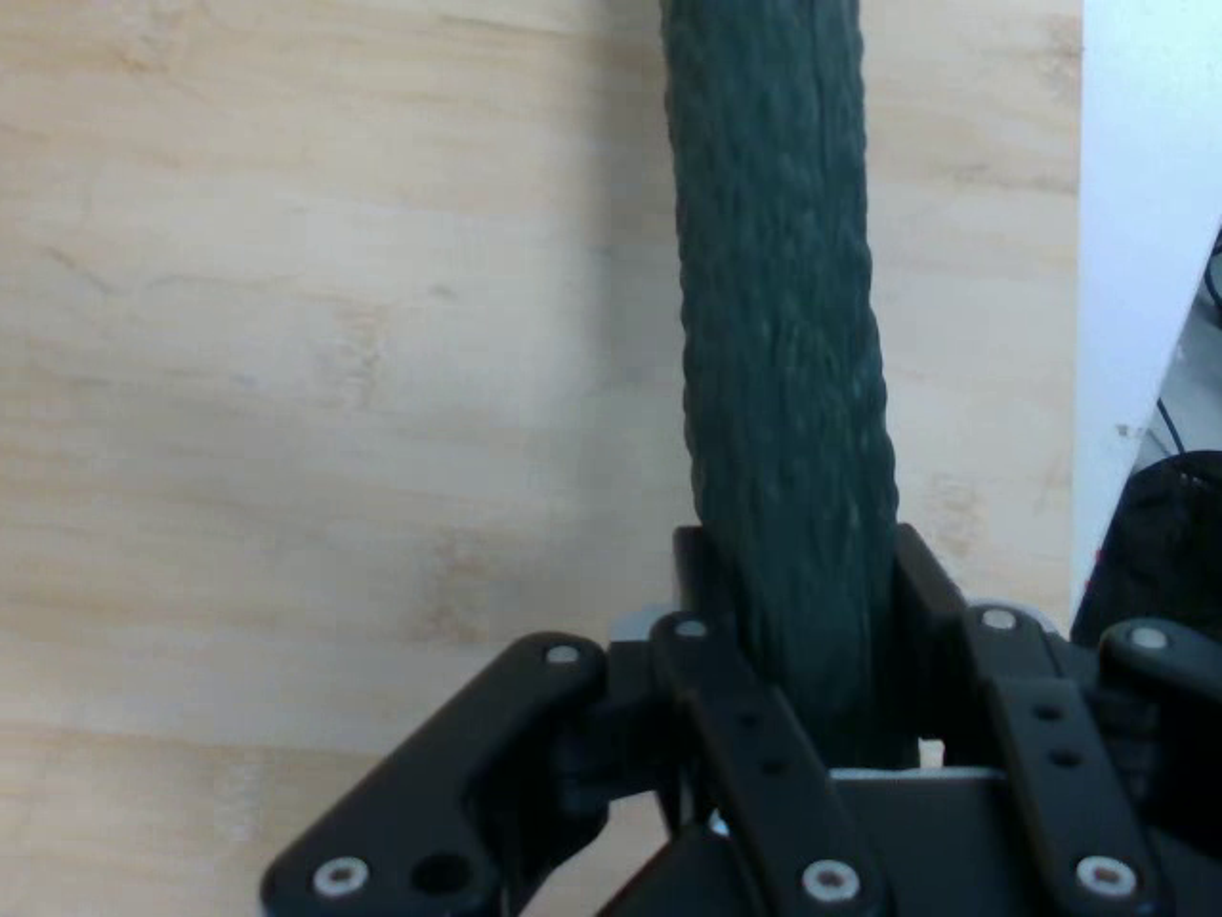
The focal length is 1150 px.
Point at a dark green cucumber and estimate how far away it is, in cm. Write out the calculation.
Location: (772, 346)
Opposite edges: (684, 391), (882, 376)
Apparent size = sqrt((882 - 684)**2 + (391 - 376)**2) = 199 px
Real size ~ 3.0 cm
Distance = focal length * real size / apparent size = 1150 * 3.0 / 199 = 17.3 cm
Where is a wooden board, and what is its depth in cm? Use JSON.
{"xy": [325, 381], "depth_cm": 25.4}
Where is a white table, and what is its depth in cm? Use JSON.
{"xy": [1144, 191], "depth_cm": 28.8}
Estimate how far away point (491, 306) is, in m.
0.261
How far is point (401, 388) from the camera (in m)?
0.255
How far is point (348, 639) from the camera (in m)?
0.241
